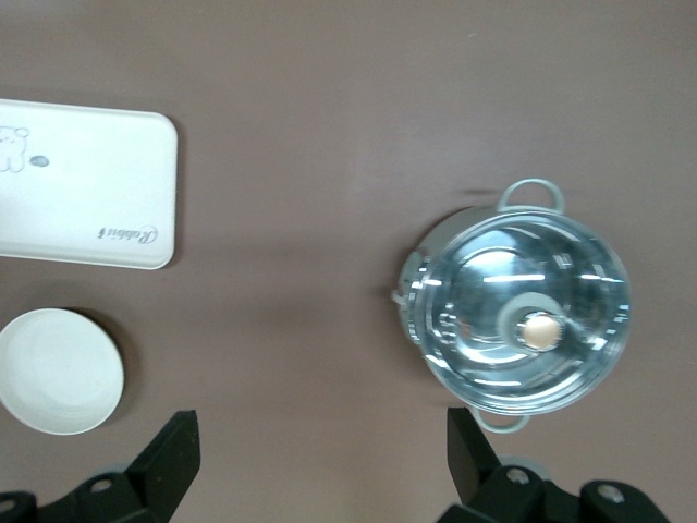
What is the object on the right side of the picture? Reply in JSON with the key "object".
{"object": "pot with a clear lid"}

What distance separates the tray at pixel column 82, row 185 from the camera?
Close to 59.9 cm.

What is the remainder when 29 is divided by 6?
The remainder is 5.

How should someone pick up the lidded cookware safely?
Hold it by both side handles and keep it level so the lid doesn't slide off.

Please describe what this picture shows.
A pot with a clear lid, a white rectangular tray or board and a round white dish sit on a plain brownish surface, with two black gripper fingers at the bottom edge.

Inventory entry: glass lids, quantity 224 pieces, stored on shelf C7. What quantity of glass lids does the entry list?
224 pieces

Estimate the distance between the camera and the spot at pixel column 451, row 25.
Roughly 55.1 cm from the viewpoint.

